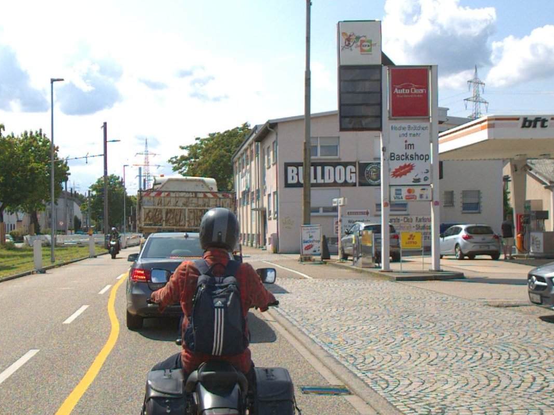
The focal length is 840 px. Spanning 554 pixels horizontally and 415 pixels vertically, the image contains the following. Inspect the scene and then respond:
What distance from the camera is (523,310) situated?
48.4 feet

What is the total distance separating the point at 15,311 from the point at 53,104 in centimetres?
2682

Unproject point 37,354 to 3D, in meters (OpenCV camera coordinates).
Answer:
(-2.99, 1.75, 10.26)

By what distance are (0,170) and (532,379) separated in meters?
66.4

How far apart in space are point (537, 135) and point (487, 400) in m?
23.4

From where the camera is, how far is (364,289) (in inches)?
793

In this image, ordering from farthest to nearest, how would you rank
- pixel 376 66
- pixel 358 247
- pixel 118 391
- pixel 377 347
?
pixel 358 247 → pixel 376 66 → pixel 377 347 → pixel 118 391

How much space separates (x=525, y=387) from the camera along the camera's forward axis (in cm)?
804

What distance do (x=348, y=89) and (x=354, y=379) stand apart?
18.2 meters

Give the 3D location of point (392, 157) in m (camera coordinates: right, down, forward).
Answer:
(3.52, -1.46, 26.15)

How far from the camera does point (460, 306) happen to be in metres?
15.7

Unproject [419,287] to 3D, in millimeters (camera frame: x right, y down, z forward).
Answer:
(3414, 1839, 20503)

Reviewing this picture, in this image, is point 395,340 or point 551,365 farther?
point 395,340

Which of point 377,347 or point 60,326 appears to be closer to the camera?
point 377,347

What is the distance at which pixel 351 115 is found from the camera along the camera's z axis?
26.0 meters

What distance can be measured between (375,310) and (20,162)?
2408 inches

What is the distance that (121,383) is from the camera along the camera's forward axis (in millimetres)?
8483

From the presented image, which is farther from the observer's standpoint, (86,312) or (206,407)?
(86,312)

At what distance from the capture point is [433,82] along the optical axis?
86.2ft

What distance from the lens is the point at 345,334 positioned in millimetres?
12274

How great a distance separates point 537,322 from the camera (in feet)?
42.8

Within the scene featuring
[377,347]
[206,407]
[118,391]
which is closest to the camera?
[206,407]

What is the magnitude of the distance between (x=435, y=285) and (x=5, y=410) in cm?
1577
